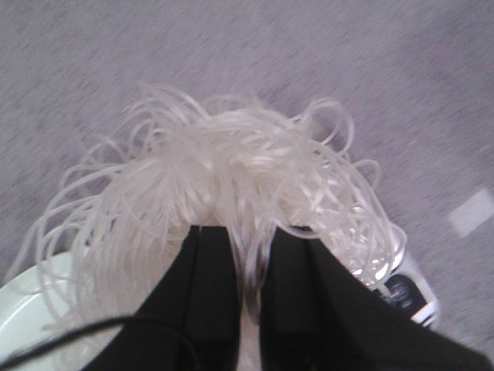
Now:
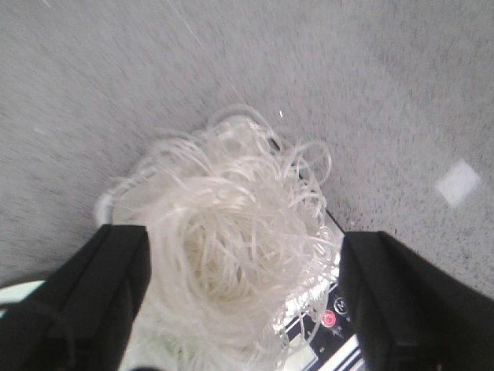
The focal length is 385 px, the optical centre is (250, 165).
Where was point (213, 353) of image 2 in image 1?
hidden
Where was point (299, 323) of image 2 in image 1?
hidden
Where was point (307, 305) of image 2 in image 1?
hidden
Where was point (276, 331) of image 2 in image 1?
hidden
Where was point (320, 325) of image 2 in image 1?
hidden
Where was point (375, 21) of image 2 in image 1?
[430, 39]
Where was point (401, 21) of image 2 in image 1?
[455, 41]
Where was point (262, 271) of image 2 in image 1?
hidden
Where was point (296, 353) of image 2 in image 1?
hidden
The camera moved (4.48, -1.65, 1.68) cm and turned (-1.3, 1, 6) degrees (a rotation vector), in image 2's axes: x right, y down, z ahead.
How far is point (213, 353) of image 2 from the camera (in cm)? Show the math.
In image 1: hidden, so can't triangulate
Estimated depth: about 24.7 cm
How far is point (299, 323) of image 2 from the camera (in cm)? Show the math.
In image 1: hidden, so can't triangulate
Estimated depth: about 27.3 cm
